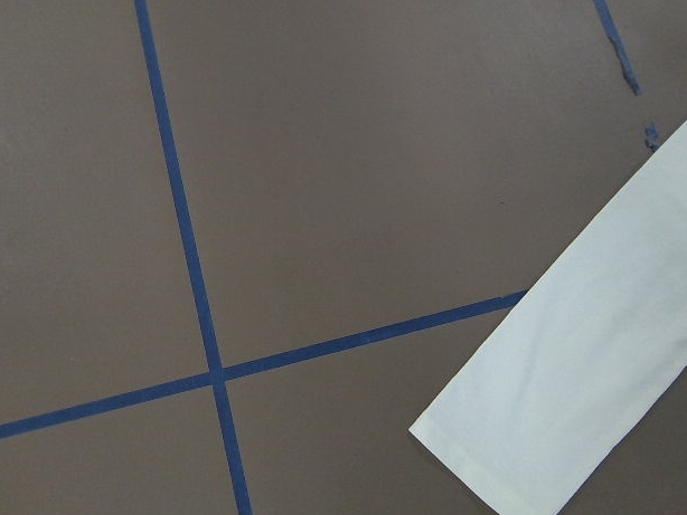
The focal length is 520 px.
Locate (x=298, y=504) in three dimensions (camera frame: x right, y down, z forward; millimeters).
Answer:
(-34, 185, 388)

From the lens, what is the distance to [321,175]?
1.430ft

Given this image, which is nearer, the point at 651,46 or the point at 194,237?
the point at 194,237

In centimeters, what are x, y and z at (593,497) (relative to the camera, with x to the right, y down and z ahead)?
(19.0, 18.3, 39.4)

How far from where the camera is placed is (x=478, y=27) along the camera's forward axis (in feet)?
1.520

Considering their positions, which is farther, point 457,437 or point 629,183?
point 629,183

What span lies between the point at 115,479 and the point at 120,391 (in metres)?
0.065

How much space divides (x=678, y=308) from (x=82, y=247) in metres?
0.484

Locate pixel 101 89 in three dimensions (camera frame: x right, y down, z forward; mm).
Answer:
(-208, -144, 447)

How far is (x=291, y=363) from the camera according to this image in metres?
0.407

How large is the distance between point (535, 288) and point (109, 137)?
0.375 metres

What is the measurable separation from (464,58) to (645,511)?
1.290ft

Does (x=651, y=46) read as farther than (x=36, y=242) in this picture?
Yes

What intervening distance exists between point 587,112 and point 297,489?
0.393m

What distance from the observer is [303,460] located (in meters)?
0.394

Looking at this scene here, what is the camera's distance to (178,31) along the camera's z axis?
0.458 m

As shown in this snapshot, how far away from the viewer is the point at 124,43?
17.93 inches

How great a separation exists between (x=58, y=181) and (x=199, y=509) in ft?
0.940

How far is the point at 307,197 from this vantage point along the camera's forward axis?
1.418ft

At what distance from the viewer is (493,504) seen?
0.389 m

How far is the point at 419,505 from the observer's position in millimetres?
390
